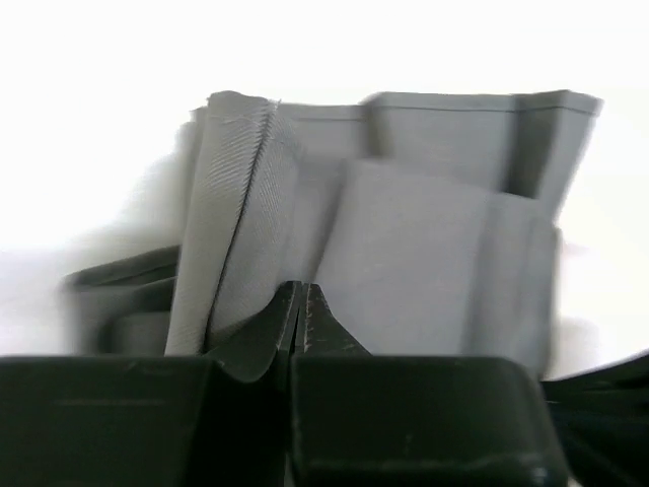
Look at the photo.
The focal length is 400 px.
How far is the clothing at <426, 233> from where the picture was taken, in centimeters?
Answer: 19.9 centimeters
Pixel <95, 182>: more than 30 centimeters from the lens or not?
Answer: No
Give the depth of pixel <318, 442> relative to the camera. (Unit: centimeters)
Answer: 3.0 centimeters
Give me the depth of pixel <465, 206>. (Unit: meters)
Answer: 0.208 meters
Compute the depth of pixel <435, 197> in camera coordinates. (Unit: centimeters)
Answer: 20.1 centimeters
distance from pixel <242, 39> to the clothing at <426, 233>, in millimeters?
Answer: 122 millimeters
